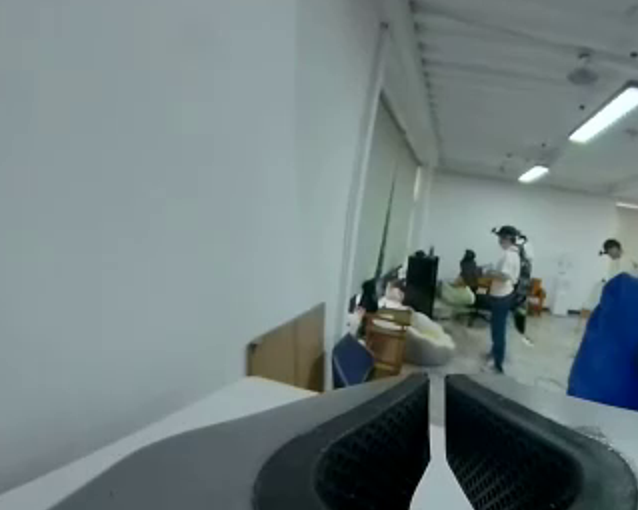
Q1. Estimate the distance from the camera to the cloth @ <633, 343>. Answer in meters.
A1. 0.11 m

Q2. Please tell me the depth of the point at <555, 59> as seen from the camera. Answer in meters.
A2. 1.48 m

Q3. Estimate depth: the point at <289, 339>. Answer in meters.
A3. 1.29 m

